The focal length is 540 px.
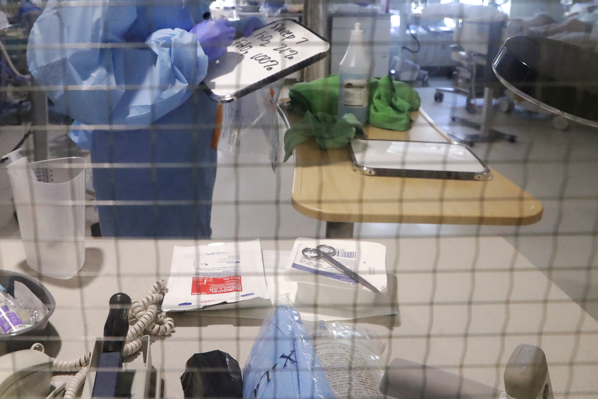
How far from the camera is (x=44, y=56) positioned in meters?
1.05

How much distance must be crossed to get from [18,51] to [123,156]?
0.86 meters

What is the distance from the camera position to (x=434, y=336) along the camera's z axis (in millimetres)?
629

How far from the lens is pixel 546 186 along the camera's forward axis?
117 inches

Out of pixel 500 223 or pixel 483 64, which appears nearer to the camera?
pixel 500 223

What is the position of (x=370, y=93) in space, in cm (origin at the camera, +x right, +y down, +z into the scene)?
(18, -28, 142)

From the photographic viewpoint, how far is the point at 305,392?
464 mm

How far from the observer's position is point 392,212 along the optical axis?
3.21 ft

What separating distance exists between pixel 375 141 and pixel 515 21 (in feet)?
6.48

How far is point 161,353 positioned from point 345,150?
29.2 inches

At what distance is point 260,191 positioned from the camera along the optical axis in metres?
2.16

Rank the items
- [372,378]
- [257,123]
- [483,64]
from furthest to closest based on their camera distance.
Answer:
[483,64], [257,123], [372,378]

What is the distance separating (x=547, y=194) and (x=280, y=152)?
198 cm

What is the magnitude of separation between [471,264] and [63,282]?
2.00 feet

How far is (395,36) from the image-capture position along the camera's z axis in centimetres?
223

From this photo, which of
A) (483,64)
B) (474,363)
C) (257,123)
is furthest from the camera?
(483,64)

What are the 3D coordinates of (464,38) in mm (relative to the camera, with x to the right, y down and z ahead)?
(1204, -1211, 4094)

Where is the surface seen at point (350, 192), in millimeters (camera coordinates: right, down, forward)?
(91, -18, 1056)

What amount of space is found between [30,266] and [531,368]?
640 mm

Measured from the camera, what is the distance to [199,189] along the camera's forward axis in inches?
51.8

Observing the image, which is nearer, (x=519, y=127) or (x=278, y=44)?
(x=278, y=44)

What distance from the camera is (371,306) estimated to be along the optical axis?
748mm

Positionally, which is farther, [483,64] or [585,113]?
[483,64]
